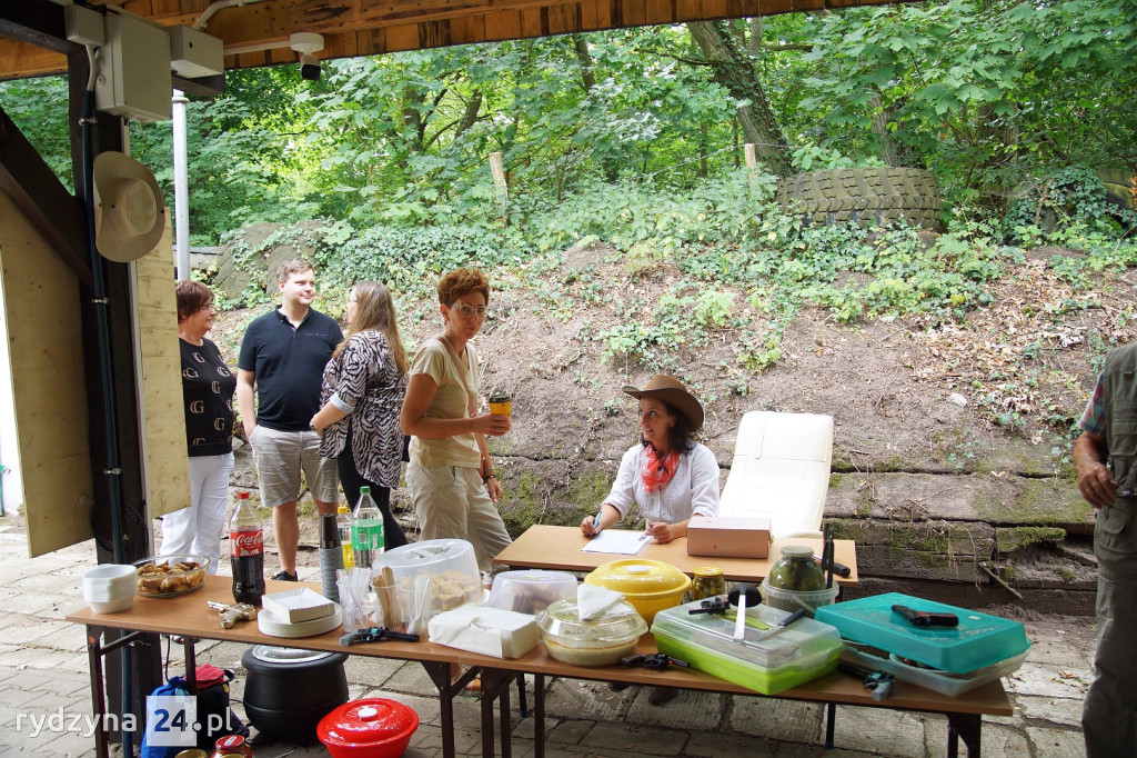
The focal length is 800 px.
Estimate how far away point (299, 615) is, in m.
2.387
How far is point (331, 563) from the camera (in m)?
2.639
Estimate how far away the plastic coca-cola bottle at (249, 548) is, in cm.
262.3
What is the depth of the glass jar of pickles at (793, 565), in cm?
225.0
